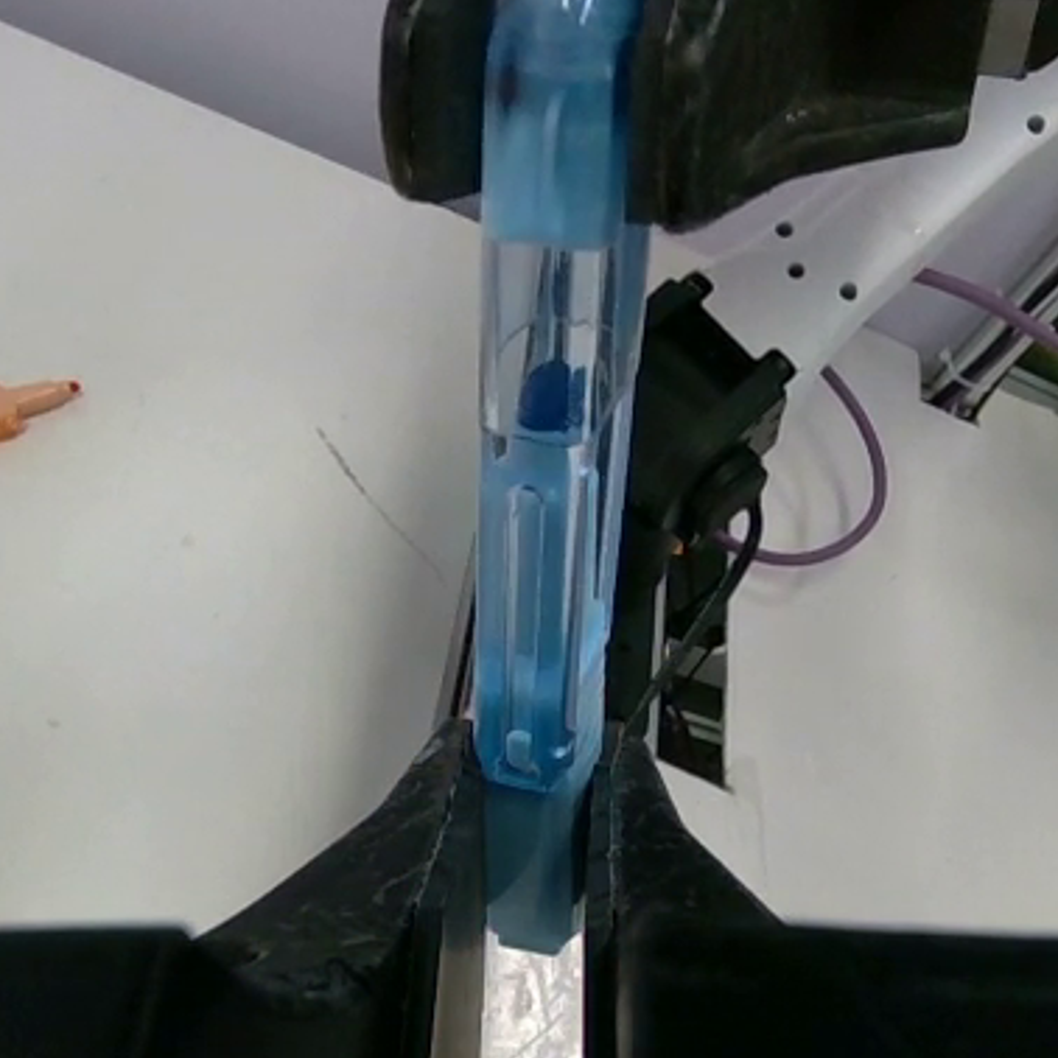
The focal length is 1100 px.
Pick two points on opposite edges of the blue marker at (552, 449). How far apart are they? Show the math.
True size ~ 1.4 cm
Edges: (481, 449), (627, 451)
Size in the image = sqrt((627 - 481)**2 + (451 - 449)**2) = 146 px
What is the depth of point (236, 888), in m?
0.39
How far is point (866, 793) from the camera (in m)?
0.54
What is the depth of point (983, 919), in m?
0.52
